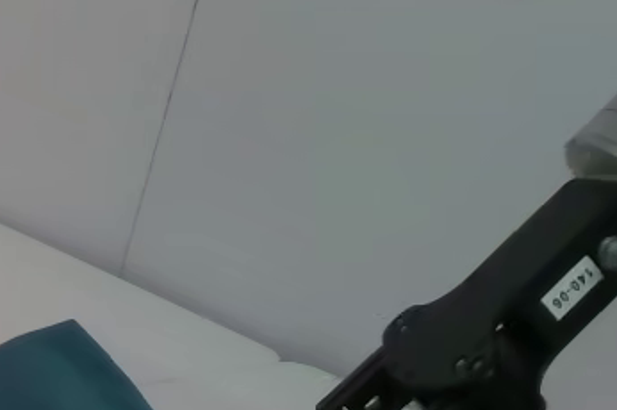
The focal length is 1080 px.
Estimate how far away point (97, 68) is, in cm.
99.1
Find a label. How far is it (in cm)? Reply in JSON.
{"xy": [578, 282], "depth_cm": 41.0}
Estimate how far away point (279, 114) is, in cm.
89.8
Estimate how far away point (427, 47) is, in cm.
83.5
